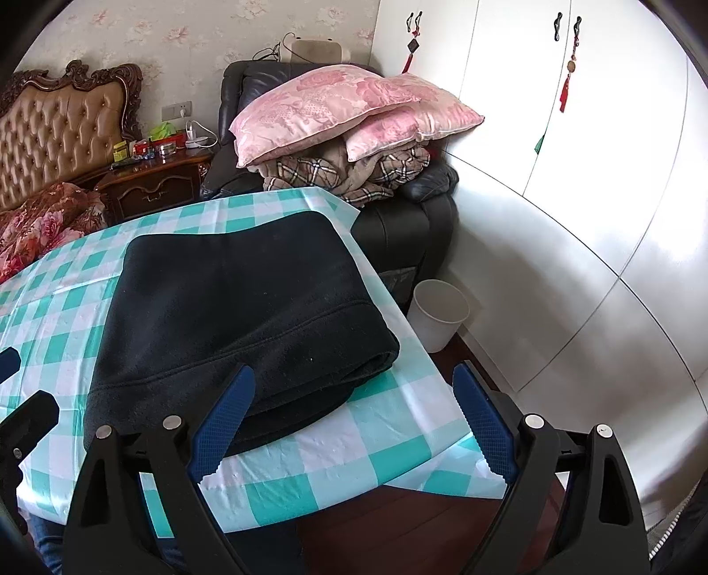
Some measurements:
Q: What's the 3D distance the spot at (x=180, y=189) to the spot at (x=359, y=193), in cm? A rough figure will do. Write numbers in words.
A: Seventy-eight centimetres.
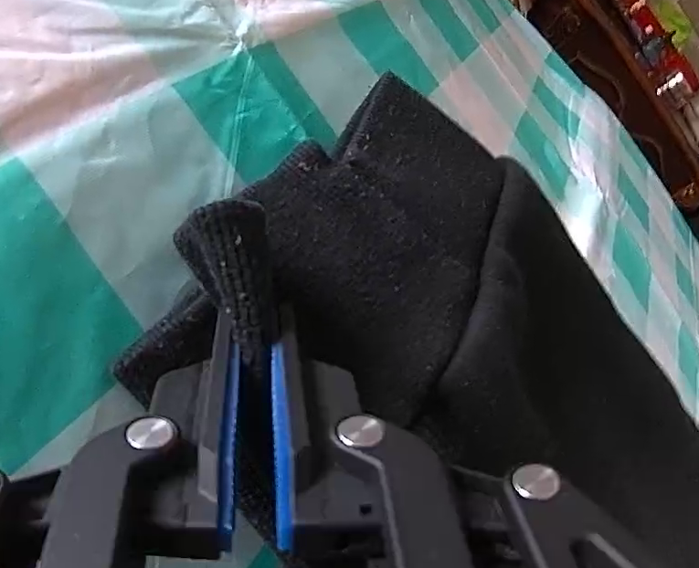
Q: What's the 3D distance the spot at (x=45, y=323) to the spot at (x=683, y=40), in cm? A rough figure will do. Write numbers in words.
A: One hundred fifty-two centimetres.
